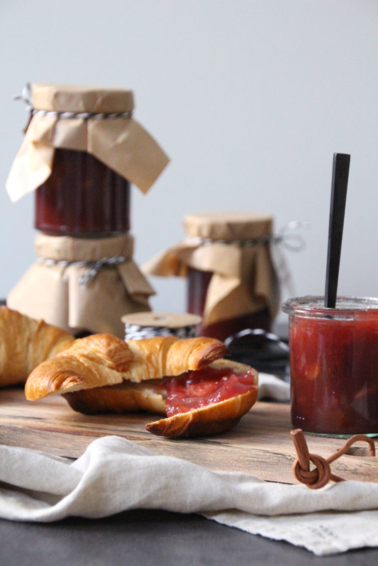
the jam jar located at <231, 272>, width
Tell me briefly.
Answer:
It measures about 77 mm.
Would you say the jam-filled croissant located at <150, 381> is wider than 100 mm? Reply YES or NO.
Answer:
NO
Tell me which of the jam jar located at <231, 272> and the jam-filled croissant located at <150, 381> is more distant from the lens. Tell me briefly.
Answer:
Farther: the jam jar
